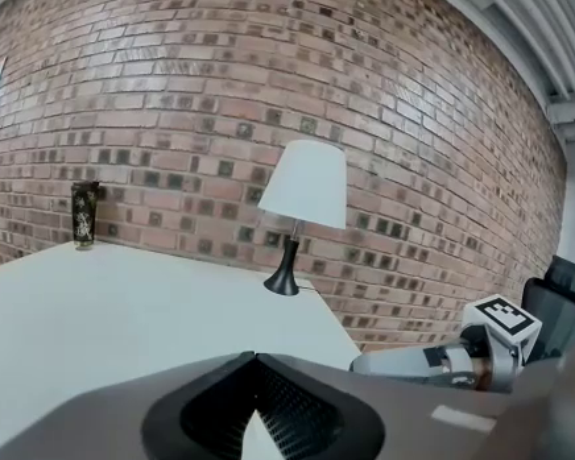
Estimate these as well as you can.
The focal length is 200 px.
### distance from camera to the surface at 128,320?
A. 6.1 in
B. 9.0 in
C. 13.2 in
B.

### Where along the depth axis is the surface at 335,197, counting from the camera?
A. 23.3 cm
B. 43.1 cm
B.

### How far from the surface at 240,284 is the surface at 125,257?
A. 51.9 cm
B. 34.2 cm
B.

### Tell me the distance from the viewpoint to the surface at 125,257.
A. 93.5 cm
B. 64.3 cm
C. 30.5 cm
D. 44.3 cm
D.

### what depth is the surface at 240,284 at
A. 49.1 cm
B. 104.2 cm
A.

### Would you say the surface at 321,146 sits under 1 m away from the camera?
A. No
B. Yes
B.

